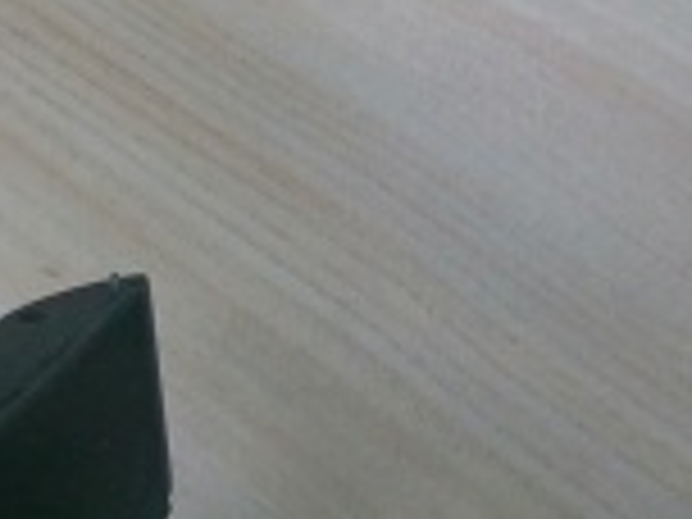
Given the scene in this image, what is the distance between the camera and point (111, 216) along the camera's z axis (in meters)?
0.135

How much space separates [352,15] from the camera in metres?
0.144

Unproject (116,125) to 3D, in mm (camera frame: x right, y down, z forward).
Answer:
(-30, -18, 141)

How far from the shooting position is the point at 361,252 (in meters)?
0.127

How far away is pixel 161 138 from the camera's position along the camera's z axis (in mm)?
139

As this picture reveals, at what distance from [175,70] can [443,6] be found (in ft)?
0.127

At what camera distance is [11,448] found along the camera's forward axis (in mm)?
68

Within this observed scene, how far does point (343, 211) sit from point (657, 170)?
0.041 metres

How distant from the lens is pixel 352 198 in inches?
5.16

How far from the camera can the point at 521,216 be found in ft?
0.414

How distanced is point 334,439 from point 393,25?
0.060 m

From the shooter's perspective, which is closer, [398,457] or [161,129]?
[398,457]

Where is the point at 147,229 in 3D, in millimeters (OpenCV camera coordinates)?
(-25, -4, 134)

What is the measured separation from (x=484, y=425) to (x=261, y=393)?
0.027m

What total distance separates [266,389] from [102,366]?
0.148ft

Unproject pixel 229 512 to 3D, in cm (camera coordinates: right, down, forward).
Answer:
(-1.3, 2.9, 11.6)

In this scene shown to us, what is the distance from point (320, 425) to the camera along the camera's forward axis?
119 mm

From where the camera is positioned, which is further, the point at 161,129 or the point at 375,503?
the point at 161,129

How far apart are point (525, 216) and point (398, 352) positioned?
0.079ft

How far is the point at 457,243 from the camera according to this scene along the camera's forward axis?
126 millimetres
